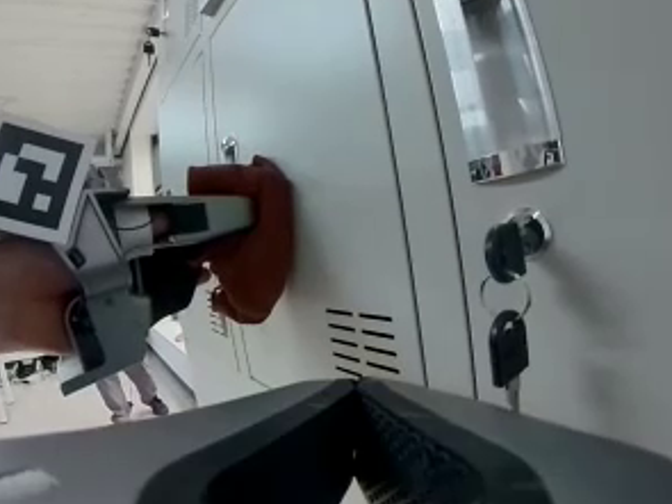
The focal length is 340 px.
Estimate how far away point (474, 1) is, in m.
0.142
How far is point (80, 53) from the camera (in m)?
2.338
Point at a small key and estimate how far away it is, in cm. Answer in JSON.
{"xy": [506, 336], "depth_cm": 11.1}
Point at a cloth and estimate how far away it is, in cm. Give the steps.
Pixel: (249, 263)
Opposite edges: (209, 248), (292, 233)
Apparent span = √((292 - 209)² + (248 - 233)²) = 84 px
Real span ≈ 6.4 cm
Depth = focal length · real span / apparent span = 340 · 6.4 / 84 = 25.9 cm
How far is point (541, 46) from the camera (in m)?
0.124
